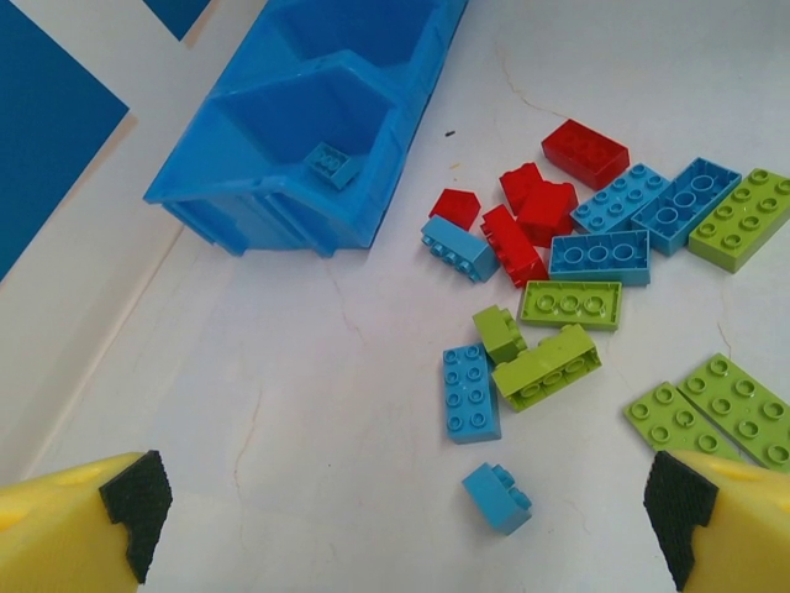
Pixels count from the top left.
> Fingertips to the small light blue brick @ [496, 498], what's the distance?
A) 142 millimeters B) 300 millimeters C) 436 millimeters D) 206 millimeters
D
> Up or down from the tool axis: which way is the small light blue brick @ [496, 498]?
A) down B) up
A
